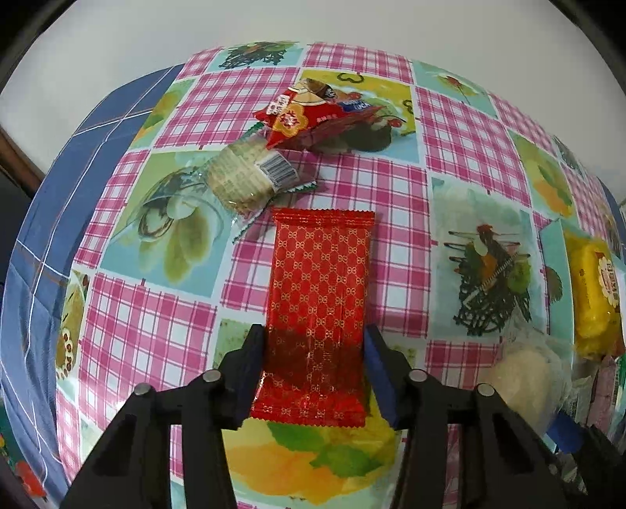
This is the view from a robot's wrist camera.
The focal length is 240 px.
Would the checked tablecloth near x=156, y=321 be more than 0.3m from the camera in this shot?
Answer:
No
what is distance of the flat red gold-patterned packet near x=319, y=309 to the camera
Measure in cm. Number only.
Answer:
11.6
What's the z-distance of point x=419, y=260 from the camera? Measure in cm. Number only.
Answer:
14.0
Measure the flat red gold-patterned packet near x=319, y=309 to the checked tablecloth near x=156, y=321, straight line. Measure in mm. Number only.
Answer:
103
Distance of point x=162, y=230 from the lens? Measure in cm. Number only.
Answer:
14.8
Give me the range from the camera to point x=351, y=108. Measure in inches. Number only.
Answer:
5.0
